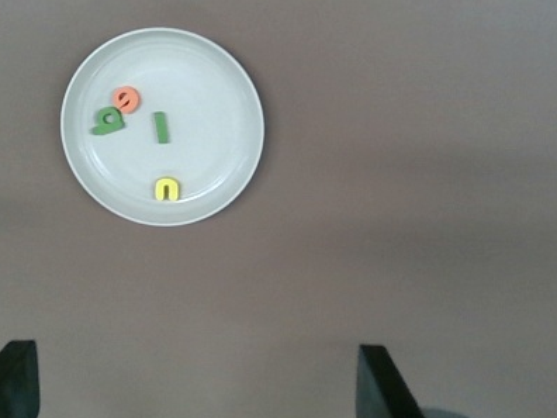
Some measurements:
if the hand moves 50 cm straight ahead, does it still fall short of the beige plate @ (206, 99)
True or false?
=> False.
How far do you have to raise or lower the gripper, in its own frame, to point straight at the beige plate @ (206, 99)? Use a full sentence.
=> In the gripper's own frame, the beige plate @ (206, 99)'s up/down displacement from the approach line is 7.4 cm up.
